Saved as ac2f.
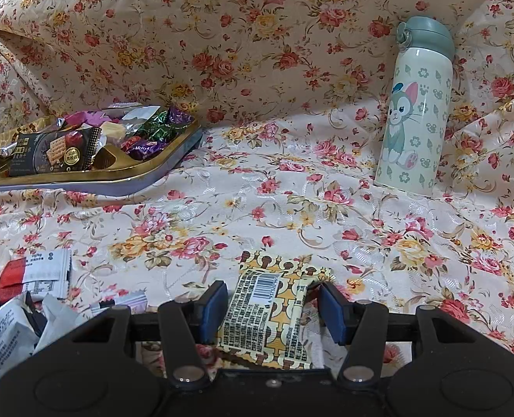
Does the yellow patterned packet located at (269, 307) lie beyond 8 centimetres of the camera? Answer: Yes.
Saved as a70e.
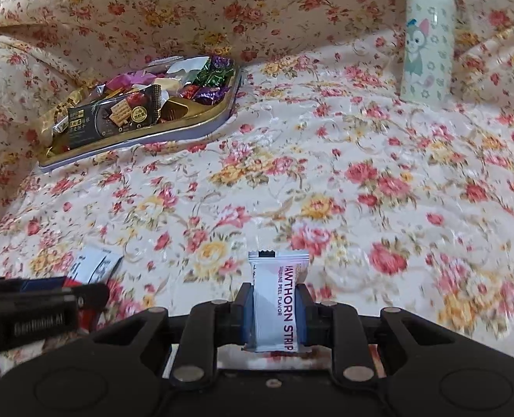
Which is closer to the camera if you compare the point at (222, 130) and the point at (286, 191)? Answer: The point at (286, 191).
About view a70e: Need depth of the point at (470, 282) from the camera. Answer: 15.3 centimetres.
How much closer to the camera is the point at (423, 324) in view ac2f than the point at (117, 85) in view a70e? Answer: 29.5 centimetres.
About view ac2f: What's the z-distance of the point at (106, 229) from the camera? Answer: 21.5 centimetres.
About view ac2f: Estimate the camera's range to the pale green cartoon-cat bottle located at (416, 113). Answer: 23.3 centimetres.
